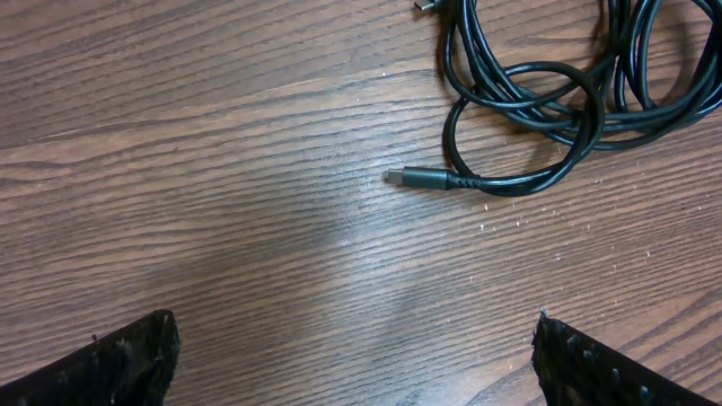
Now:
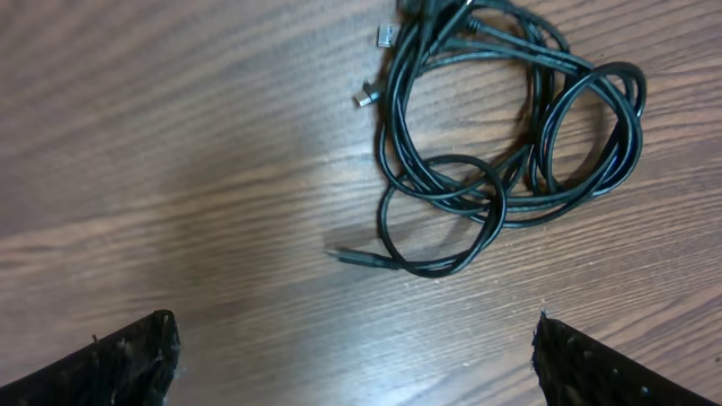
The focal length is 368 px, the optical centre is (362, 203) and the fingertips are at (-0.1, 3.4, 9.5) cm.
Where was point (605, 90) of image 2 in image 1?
out of view
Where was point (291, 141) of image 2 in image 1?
[345, 52]
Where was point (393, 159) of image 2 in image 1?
[459, 75]
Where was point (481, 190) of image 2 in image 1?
[565, 103]
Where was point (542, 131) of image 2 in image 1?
[630, 36]
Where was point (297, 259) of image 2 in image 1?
[350, 188]
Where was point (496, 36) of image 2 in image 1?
out of view
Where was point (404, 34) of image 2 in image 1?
out of view
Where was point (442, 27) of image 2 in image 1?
out of view
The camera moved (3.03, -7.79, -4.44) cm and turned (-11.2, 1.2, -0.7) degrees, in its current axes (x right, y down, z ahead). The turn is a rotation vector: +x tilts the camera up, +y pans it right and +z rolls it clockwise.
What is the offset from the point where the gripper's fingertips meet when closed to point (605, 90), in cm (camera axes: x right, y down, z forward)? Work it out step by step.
Match in image 1: out of view, so can't triangulate
Estimated depth ~ 21.1 cm
Right of the camera ~ 14.1 cm
Down from the camera ~ -6.6 cm
Offset = (right, down, depth) - fingertips = (14.1, -6.6, 21.1) - (-0.1, 3.4, 9.5) = (14.2, -10.0, 11.6) cm
If I closed now, would that point be between the fingertips? no
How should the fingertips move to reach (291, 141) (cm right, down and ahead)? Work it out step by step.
Match in image 1: (345, 52)
Lens distortion: small
With the camera's turn undone = (345, 52) rotated by (11.2, -1.2, 0.7) degrees = (337, -41)
Parallax in y = -41 - 141 = -182 px
Pixels from centre = -41 - 203 = -244 px
Depth = (focal length * move down - pixels from centre * move ahead) / parallax = (368 * (-7.79) - (-244) * (-4.44)) / (-182) = (-2866.72 - 1083.36) / (-182) = -3950.08 / (-182) = 21.7 cm
Right of the camera = (x - centre x) * depth / focal length = (291 - 362) * 21.7 / 368 = -4.2 cm
Down from the camera = (y - centre y) * depth / focal length = (141 - 203) * 21.7 / 368 = -3.7 cm
Offset = (right, down, depth) - fingertips = (-4.2, -3.7, 21.7) - (-0.1, 3.4, 9.5) = (-4.1, -7.1, 12.2) cm
If I closed now, would that point be between the fingertips? no
